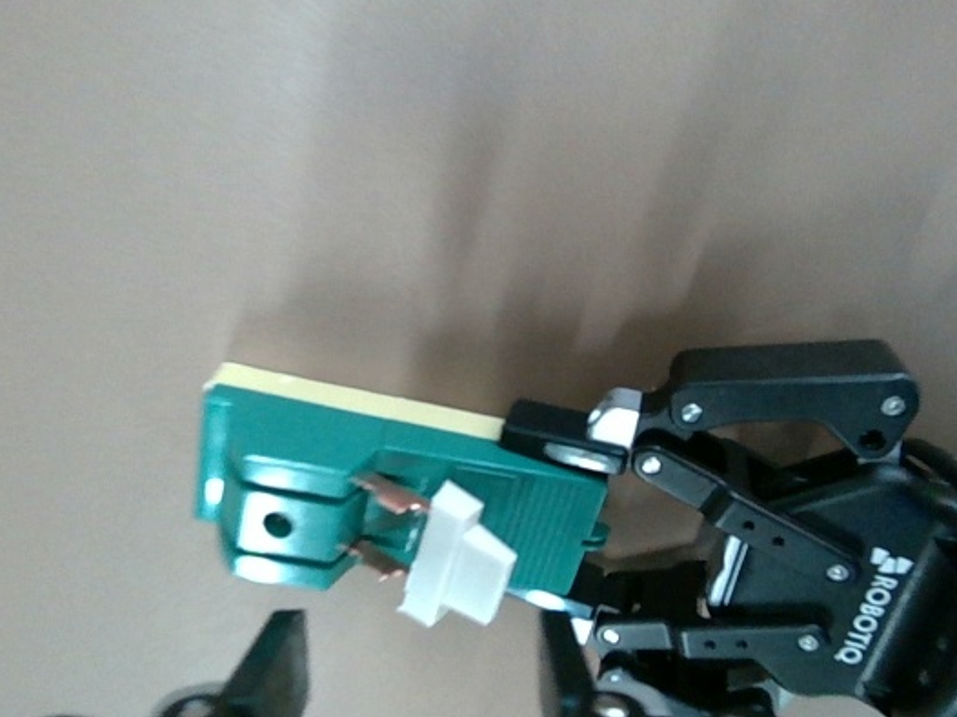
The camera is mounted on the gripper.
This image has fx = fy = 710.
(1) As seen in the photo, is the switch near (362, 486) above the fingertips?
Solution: yes
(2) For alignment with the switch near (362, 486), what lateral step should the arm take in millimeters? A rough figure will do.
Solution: 17 to the left
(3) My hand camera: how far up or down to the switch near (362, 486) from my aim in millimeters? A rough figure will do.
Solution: 33 up
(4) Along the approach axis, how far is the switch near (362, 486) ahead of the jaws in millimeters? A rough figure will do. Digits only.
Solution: 30
